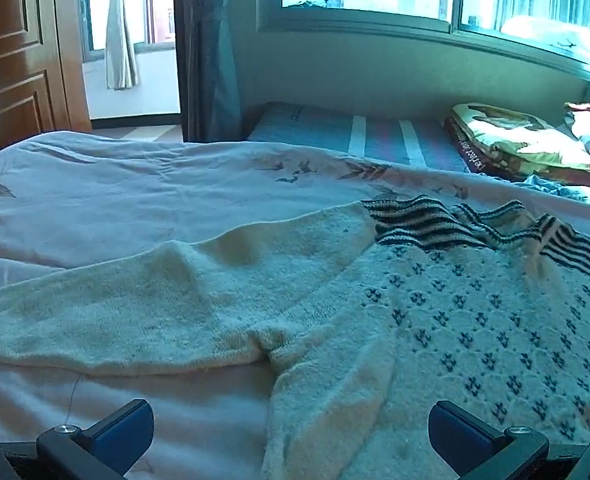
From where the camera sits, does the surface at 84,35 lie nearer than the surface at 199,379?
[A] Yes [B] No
[B]
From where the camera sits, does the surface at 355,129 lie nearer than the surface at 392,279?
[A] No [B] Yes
[A]
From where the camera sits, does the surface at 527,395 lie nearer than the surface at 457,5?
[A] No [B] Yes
[B]
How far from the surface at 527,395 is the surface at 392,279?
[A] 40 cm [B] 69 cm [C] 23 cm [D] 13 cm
[D]
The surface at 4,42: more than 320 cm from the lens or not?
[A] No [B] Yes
[A]
